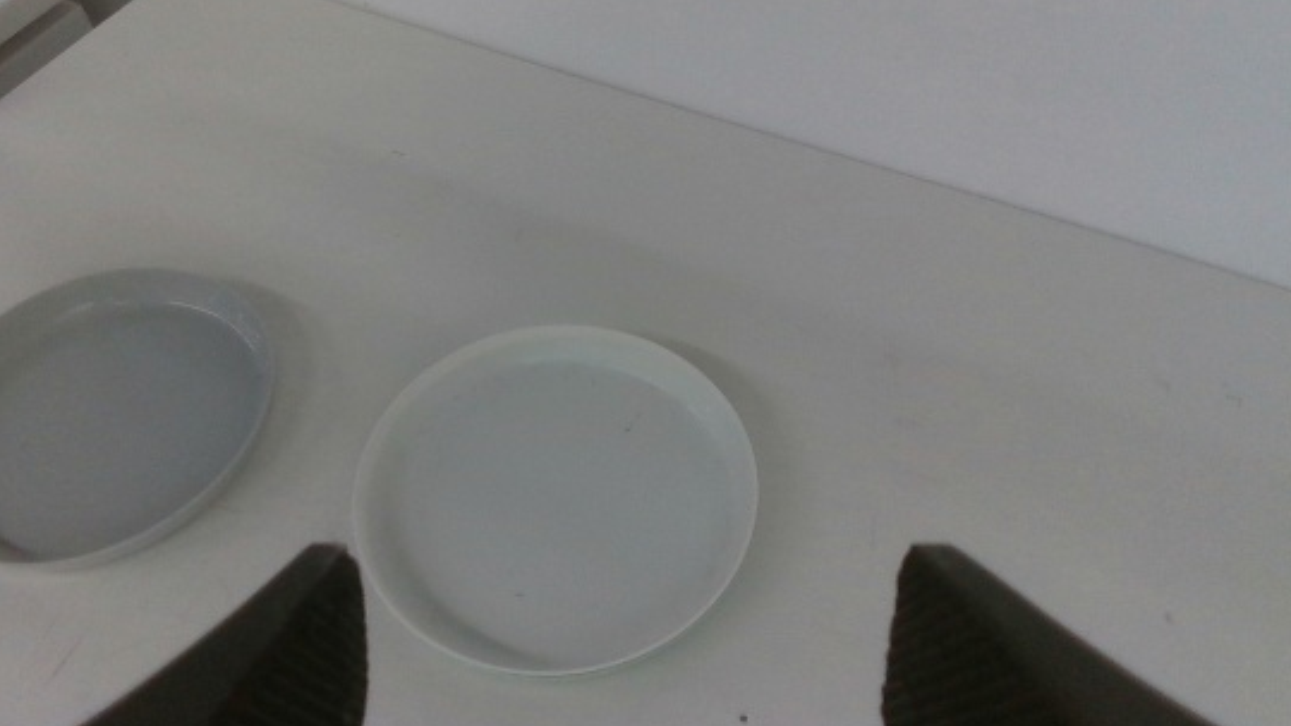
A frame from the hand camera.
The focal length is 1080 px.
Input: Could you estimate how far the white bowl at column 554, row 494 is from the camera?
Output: Close to 51.9 centimeters.
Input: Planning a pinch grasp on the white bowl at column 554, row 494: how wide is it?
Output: roughly 18.8 centimeters
